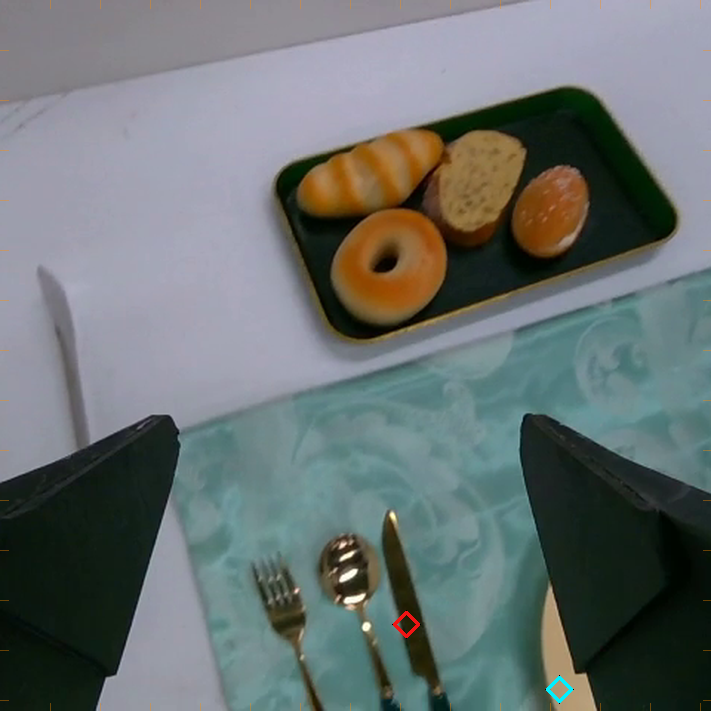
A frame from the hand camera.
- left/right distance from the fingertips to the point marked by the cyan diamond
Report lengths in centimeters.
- right: 12.2 cm
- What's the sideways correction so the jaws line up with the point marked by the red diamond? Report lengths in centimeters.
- right: 3.2 cm
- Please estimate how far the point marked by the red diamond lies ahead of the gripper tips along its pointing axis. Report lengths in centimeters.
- 2.3 cm
